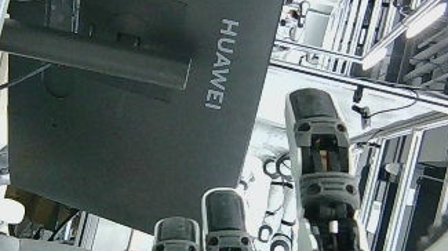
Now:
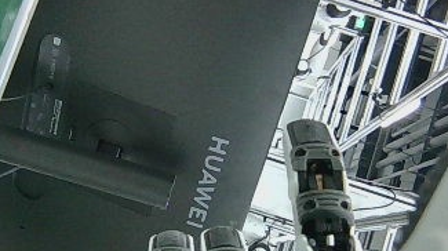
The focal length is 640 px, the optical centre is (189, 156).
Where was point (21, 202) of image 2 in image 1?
[51, 102]
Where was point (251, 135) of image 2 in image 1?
[259, 16]
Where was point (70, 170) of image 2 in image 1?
[93, 59]
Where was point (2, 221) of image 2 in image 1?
[35, 122]
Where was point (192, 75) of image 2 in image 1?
out of view
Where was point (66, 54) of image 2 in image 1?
out of view
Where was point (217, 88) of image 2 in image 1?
out of view
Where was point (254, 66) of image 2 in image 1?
out of view
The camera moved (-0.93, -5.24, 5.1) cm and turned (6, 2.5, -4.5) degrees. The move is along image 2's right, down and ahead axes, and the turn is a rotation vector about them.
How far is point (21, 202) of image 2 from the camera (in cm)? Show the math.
In image 1: (51, 102)
Lens distortion: small
Without the rotation = (51, 102) rotated by (-6, -2.5, 4.5) degrees = (24, 157)
Parallax in y = 157 - 202 = -45 px
Pixels from centre = 157 - 156 = 1 px
Depth = (focal length * move down - pixels from centre * move ahead) / parallax = (640 * (-5.24) - 1 * 5.1) / (-45) = (-3353.6 - 5.1) / (-45) = -3358.7 / (-45) = 74.6 cm
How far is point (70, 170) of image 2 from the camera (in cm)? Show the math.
In image 1: (93, 59)
Lens distortion: small
Without the rotation = (93, 59) rotated by (-6, -2.5, 4.5) degrees = (71, 118)
Parallax in y = 118 - 170 = -52 px
Pixels from centre = 118 - 156 = -38 px
Depth = (focal length * move down - pixels from centre * move ahead) / parallax = (640 * (-5.24) - (-38) * 5.1) / (-52) = (-3353.6 - (-193.8)) / (-52) = -3159.8 / (-52) = 60.8 cm
